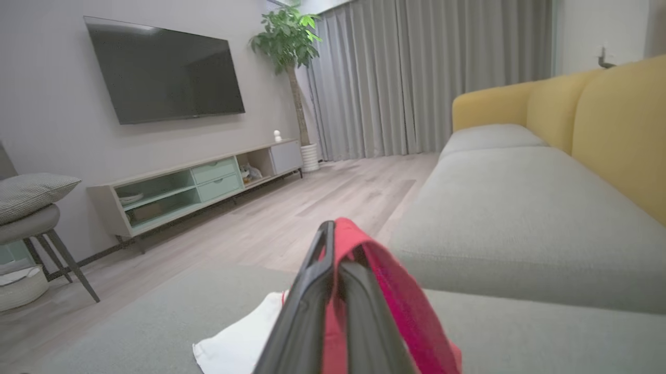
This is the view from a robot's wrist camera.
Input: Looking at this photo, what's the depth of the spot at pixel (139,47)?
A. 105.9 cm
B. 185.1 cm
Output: B
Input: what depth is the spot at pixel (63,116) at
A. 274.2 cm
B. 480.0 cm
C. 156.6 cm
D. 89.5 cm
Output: C
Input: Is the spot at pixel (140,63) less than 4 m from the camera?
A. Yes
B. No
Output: A
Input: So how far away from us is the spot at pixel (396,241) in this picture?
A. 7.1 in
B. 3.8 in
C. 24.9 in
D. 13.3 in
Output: C
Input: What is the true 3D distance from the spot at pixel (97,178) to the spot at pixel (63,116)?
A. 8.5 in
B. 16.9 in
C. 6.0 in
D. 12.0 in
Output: B
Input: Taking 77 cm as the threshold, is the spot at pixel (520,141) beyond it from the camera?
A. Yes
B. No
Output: A
